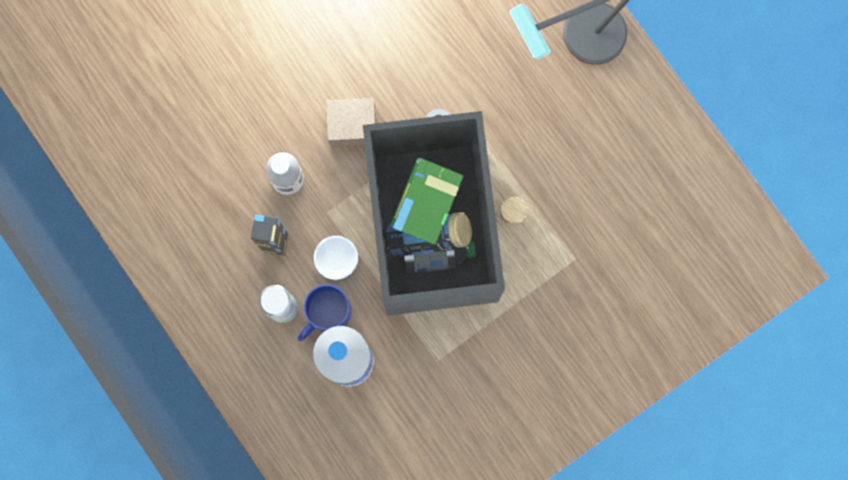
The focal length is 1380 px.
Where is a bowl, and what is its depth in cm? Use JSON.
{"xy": [335, 257], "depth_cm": 247.1}
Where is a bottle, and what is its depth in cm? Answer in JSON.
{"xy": [343, 356], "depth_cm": 214.0}
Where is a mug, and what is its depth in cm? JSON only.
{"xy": [325, 309], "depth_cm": 245.8}
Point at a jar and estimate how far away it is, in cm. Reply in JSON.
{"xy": [446, 239], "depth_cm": 231.4}
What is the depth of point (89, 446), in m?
3.346
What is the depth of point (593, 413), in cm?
243.5
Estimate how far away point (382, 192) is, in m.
2.489
